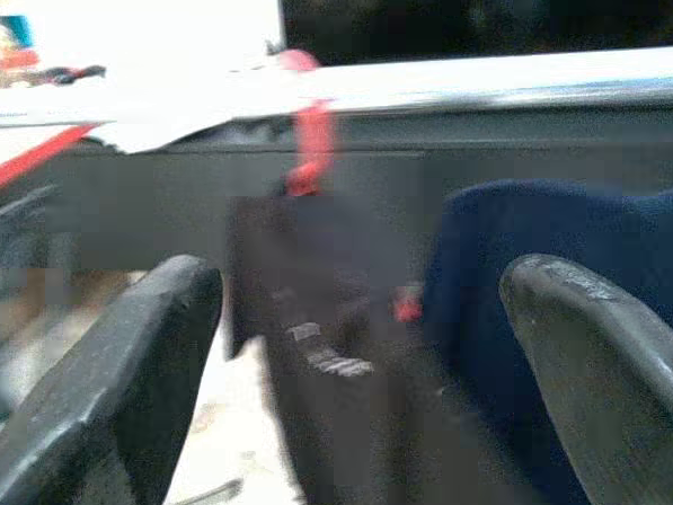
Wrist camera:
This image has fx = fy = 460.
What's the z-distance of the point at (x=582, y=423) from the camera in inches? Roughly 2.9 inches
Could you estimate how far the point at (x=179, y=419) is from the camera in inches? Roughly 2.9 inches
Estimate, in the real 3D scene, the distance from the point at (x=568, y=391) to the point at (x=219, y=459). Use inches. Roughly 38.0 inches
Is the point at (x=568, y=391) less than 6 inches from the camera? Yes
